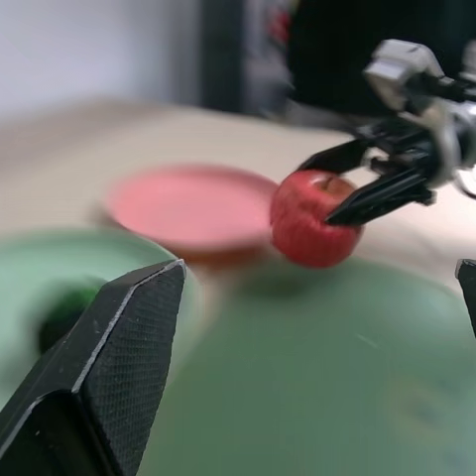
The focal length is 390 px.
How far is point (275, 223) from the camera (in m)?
0.302
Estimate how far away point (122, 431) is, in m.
0.064
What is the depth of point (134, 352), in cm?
7.0
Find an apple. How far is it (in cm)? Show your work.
Position in the image: (308, 193)
Endpoints: (315, 171), (315, 267)
Apparent size = 267 - 171 = 96 px
Real size: about 7.5 cm
Depth = focal length * real size / apparent size = 390 * 7.5 / 96 = 30.5 cm
